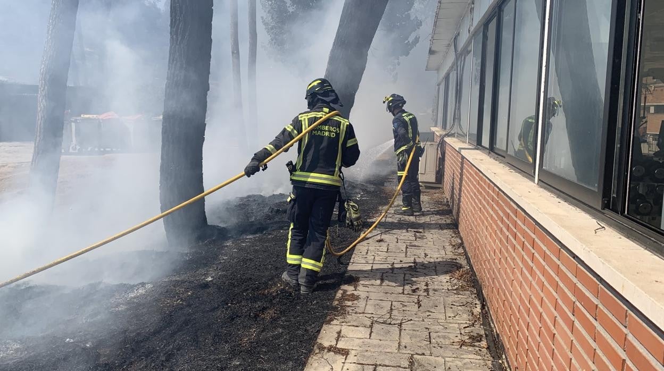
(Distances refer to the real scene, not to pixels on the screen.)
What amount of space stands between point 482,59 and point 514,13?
186cm

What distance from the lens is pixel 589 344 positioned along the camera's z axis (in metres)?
1.83

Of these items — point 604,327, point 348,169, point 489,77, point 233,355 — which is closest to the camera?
point 604,327

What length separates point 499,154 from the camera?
4875 millimetres

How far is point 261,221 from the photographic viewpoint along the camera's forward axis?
7.72 m

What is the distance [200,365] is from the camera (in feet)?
10.8

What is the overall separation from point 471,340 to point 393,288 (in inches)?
48.3

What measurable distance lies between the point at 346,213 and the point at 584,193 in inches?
123

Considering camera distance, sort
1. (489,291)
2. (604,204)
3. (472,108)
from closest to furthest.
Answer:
1. (604,204)
2. (489,291)
3. (472,108)

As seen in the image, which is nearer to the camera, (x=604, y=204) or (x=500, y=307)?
(x=604, y=204)

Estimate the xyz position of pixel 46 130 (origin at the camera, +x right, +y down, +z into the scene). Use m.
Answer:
(-4.70, -0.91, 7.91)

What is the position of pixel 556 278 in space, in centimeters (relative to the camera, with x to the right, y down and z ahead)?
(106, 44, 227)

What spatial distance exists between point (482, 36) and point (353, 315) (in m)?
4.35

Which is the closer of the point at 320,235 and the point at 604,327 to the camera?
the point at 604,327

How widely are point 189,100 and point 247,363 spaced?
13.4 ft

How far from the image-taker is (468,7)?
28.2 ft

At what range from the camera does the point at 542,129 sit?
3.19 m

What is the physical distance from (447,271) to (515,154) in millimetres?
1756

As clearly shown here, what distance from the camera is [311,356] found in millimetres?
3430

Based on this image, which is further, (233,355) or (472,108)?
(472,108)

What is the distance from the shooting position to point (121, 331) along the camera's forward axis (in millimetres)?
3771

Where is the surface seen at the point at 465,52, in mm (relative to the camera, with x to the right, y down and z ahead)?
(2487, -2487, 8969)

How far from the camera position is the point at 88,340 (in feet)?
11.9
